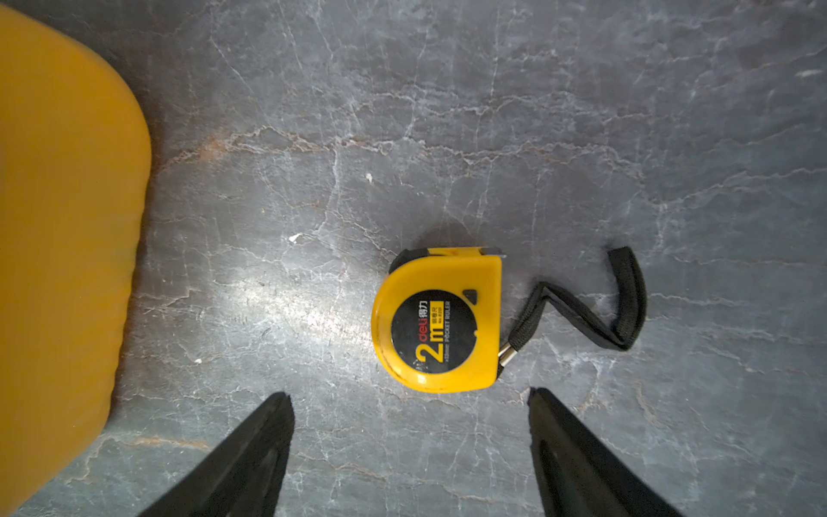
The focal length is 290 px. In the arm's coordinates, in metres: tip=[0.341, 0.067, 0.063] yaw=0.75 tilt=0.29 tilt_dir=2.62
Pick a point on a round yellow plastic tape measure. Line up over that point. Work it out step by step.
Round yellow plastic tape measure: at (434, 324)
Going straight down, the gripper lands at: (415, 365)
Offset right in the image ≈ 0.008 m
Offset up in the image ≈ 0.019 m
Image right, in the arm's axes = (cos(yaw), sin(yaw)) = (cos(0.75), sin(0.75)) = (0.732, 0.682)
Image up, in the arm's axes = (-sin(yaw), cos(yaw)) = (-0.682, 0.732)
Move = offset right × image right + offset up × image up = 0.008 × (0.732, 0.682) + 0.019 × (-0.682, 0.732) = (-0.007, 0.019) m
New position = tip + move = (0.341, 0.067) + (-0.007, 0.019) = (0.334, 0.086) m
Length of the move = √((-0.007)² + 0.019²) = 0.02025 m
Lined up before moving (within 0.02 m)? 0.02025 ≥ 0.02, so no
